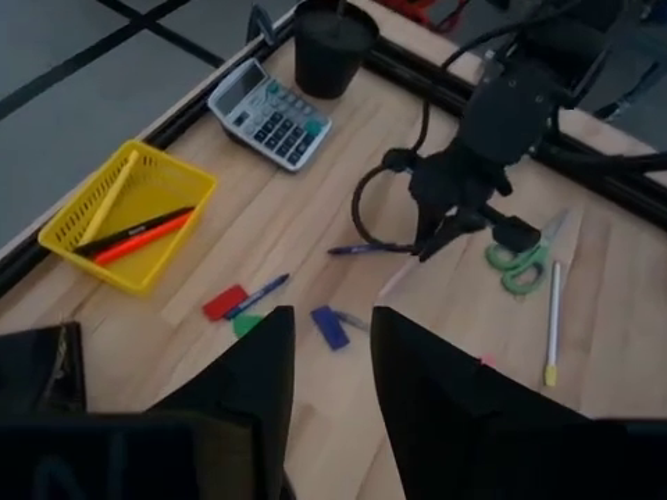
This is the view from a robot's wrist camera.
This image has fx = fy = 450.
In camera coordinates, the spot at pixel (266, 186) has a depth of 22.1 inches.
The z-distance from the camera to the spot at pixel (77, 315) is 16.6 inches.
Between the spot at pixel (77, 315) and the spot at pixel (352, 90), the distance is 19.8 inches.
The camera depth at the spot at pixel (257, 168) is 22.6 inches.
The distance between the lens and the spot at pixel (352, 90) is 27.6 inches.
The camera sees the spot at pixel (402, 332) at a depth of 3.5 inches.
